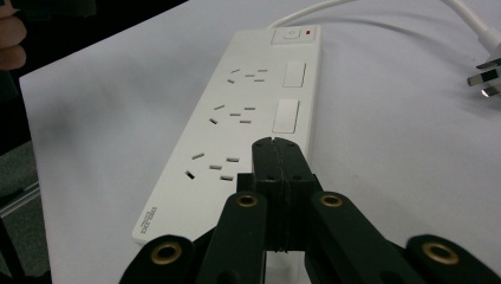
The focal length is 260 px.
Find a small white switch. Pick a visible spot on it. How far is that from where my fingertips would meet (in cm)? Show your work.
Where the fingertips would meet: pixel (270, 156), depth ≈ 11.2 cm
Small white switch: pixel (286, 116), depth ≈ 16.5 cm
Forward = object depth − fingertip depth = 16.5 − 11.2 = 5.3 cm
Right of the fingertips ≈ 1.5 cm
Down from the fingertips ≈ -2.3 cm
Distance = √(forward² + right² + down²) = √(5.3² + 1.5² + (-2.3)²) = 6.0 cm
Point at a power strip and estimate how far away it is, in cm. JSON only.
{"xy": [256, 103], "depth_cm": 18.1}
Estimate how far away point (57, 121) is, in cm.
26.2
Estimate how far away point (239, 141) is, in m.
0.16
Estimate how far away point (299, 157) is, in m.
0.09
